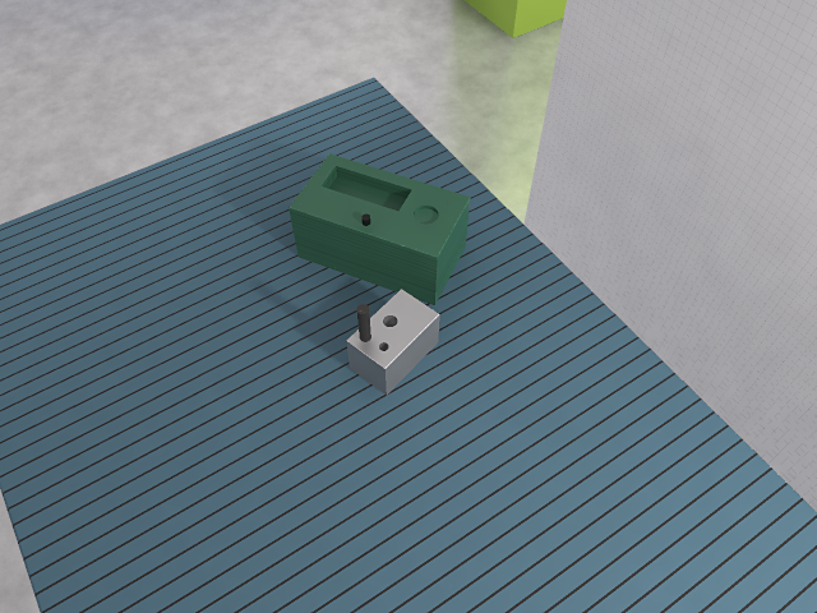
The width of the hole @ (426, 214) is 2.2 cm.
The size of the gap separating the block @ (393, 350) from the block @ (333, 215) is 2.5 cm.
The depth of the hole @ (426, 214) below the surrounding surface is 0.4 cm.
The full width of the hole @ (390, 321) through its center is 1.2 cm.
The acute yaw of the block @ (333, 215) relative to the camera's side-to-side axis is 24 degrees.
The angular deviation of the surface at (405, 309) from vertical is 90 degrees.
